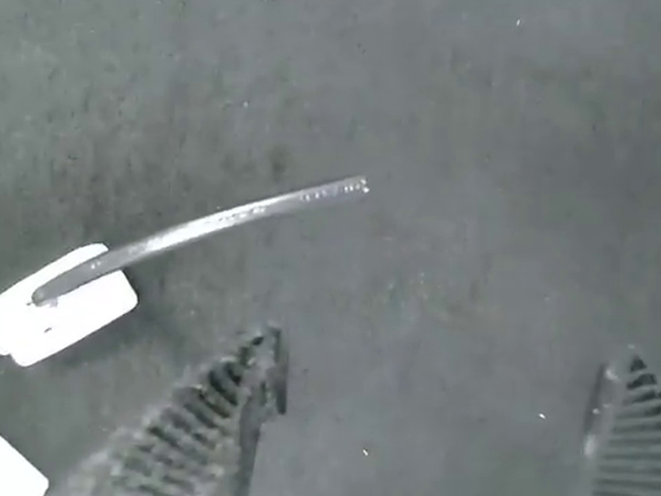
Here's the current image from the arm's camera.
### How far is it from pixel (146, 181) over to pixel (378, 37)? Answer in cm. Roughly is fine. Number only.
11

### How far off is pixel (101, 182) from whoever took this picture? Answer in cm. Roughly is fine. Number only.
26

### I want to know how far pixel (107, 402) is from the camera. Answer in cm. Roughly is fine. Number only.
26

### Tell me the distance from the viewpoint to pixel (146, 181). Answer in cm. Roughly is fine. Number only.
26

### Is pixel (96, 364) more than 18 centimetres from where the picture was taken?
yes

### How far off is pixel (378, 37) from whoever took this picture? Answer in cm. Roughly is fine. Number only.
26

### What is the distance between the camera and pixel (66, 437)? Answer in cm. Roughly is fine. Number only.
26

### Let me know the depth of pixel (171, 15). Answer in cm. Roughly is fine. Number only.
26

